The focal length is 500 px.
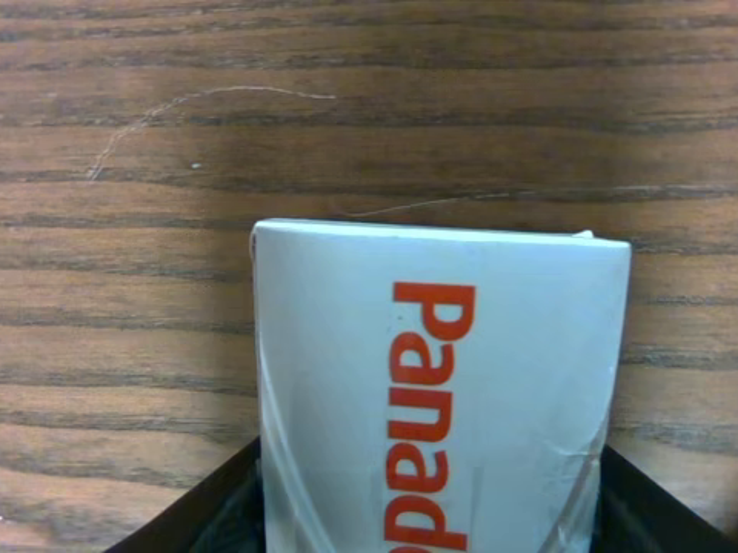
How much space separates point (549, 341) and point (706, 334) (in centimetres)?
4.9

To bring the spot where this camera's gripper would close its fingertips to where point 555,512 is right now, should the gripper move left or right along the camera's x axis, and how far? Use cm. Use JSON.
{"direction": "right", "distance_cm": 1.8}

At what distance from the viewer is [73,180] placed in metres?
0.105

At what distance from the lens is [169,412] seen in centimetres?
10.9

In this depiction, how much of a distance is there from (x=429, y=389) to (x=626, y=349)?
0.050 meters

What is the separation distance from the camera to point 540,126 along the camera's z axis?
0.291ft

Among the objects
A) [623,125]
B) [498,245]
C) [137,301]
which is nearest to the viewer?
[498,245]

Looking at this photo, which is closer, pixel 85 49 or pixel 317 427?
pixel 317 427

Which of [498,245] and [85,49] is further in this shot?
[85,49]

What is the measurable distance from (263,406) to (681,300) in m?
0.077

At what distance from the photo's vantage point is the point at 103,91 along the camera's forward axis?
0.101 meters

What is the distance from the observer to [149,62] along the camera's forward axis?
99 mm

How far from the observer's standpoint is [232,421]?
0.352 feet

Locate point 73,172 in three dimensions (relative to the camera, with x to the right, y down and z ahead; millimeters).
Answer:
(-59, -21, 104)

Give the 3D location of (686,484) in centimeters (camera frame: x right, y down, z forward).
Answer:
(6.4, 4.2, 9.4)

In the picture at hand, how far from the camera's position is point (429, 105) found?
0.300 ft

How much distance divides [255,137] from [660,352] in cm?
8.8

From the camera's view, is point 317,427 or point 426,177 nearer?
point 317,427

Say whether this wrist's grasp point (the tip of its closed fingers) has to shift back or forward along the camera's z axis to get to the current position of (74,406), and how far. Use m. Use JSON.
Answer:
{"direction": "forward", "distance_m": 0.018}

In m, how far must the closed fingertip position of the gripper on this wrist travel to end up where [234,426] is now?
0.038

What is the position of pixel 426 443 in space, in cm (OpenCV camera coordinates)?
(0.8, 2.2, 6.5)

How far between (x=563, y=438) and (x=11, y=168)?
11.5 cm

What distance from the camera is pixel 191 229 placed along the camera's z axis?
0.336 ft

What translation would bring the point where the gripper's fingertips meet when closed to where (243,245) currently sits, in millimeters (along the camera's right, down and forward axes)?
(-32, -40, 6)

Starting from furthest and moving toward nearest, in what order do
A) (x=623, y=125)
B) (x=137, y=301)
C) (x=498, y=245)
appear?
(x=137, y=301) → (x=623, y=125) → (x=498, y=245)

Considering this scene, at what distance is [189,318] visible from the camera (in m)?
0.105
